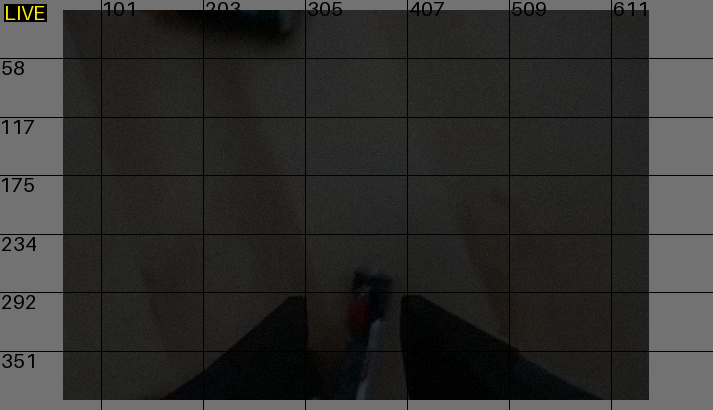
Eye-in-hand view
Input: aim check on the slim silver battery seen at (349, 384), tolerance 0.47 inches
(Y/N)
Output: N.
